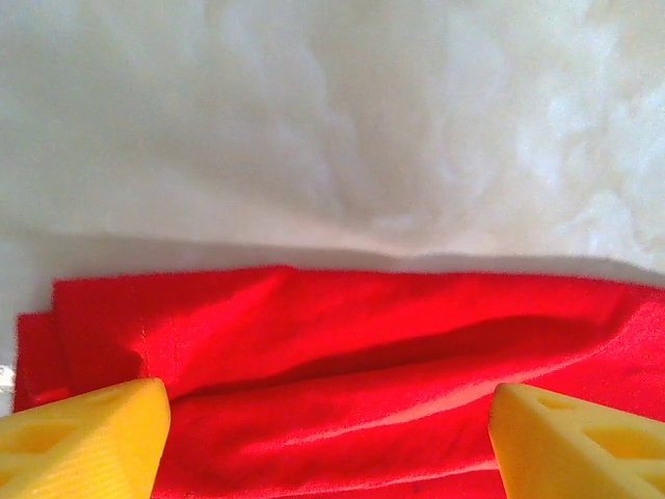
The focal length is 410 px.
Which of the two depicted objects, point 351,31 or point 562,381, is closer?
point 351,31

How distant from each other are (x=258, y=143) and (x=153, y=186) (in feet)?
0.086

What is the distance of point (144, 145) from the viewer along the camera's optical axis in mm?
90

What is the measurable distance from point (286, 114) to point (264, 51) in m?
0.015

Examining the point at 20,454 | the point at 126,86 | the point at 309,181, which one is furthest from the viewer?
the point at 309,181

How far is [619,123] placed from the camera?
0.452 ft

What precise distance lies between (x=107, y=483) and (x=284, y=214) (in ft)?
0.220

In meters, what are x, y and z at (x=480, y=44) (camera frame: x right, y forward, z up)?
(0.042, 0.111, 0.057)

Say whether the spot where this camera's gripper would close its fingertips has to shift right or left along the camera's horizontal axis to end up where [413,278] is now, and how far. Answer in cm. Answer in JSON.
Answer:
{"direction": "right", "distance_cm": 2.5}

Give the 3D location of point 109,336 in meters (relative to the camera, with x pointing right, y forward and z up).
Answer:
(-0.046, 0.087, -0.018)

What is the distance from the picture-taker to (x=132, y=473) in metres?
0.079

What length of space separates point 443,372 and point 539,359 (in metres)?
0.038

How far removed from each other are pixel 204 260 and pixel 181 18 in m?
0.054

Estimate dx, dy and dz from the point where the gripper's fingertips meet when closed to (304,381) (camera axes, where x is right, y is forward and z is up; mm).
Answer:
(-6, 18, -1)

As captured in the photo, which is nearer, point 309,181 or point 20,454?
point 20,454

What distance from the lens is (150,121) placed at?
0.089 meters

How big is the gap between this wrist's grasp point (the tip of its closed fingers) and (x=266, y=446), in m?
0.027

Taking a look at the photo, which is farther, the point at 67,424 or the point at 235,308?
the point at 235,308

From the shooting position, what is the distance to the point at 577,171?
0.137 m

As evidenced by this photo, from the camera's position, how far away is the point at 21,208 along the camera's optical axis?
8.5cm

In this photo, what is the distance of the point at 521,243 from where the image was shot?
0.452ft

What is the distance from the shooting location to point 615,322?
15.2 centimetres

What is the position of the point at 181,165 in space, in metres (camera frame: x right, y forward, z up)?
(-0.033, 0.093, 0.020)

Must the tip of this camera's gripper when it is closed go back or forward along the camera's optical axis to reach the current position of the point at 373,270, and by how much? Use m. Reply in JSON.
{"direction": "forward", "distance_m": 0.026}

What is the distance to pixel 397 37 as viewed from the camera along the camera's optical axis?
102 mm

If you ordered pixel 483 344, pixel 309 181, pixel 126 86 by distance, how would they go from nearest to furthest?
1. pixel 126 86
2. pixel 309 181
3. pixel 483 344
